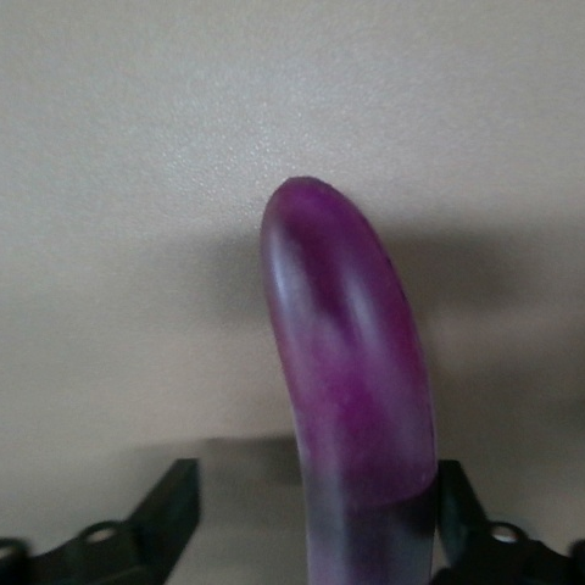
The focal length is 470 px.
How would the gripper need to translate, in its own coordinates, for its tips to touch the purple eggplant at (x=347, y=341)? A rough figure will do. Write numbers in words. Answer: eleven millimetres right, fifty-four millimetres up, thirty-seven millimetres back
